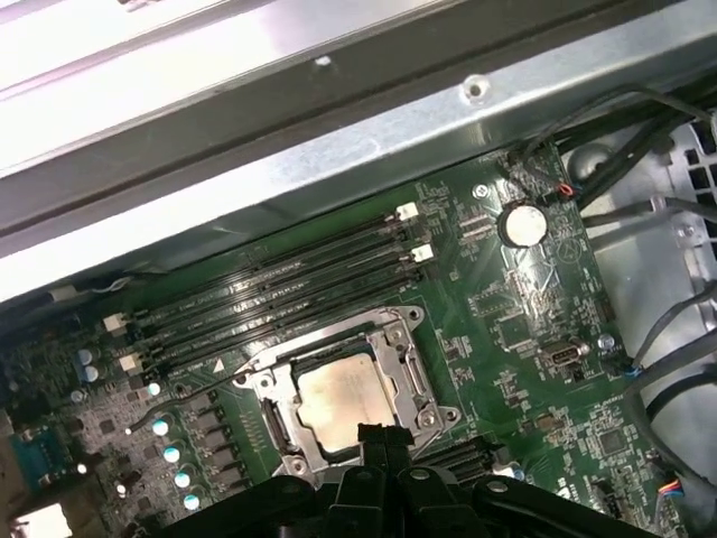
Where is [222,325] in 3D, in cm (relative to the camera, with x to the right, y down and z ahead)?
(-7.0, 2.6, 22.6)

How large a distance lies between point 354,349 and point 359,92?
165mm

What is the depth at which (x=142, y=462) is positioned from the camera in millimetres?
232

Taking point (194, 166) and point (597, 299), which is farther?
point (597, 299)

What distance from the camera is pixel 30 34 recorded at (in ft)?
0.784

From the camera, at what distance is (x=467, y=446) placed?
9.00 inches

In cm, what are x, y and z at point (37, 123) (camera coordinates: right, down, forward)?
(-17.7, -8.3, 24.1)

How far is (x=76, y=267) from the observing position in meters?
0.075

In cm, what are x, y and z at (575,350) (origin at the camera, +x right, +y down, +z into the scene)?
(10.7, 3.7, 21.7)

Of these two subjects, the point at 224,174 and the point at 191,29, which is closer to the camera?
the point at 224,174

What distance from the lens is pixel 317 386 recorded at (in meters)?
0.222

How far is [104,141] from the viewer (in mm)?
72

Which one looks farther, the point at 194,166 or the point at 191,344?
the point at 191,344

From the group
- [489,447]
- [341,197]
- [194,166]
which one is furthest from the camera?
[489,447]

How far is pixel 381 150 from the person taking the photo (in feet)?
0.245

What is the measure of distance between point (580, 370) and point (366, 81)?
20.6 centimetres

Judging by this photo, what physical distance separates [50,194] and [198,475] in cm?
20.2

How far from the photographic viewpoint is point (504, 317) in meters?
0.229

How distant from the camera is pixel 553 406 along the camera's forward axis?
232mm

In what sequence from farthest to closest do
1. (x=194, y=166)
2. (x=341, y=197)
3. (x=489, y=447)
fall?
1. (x=489, y=447)
2. (x=341, y=197)
3. (x=194, y=166)

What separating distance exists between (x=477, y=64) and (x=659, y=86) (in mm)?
190

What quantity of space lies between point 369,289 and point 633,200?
6.11 inches

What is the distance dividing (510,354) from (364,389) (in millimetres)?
78
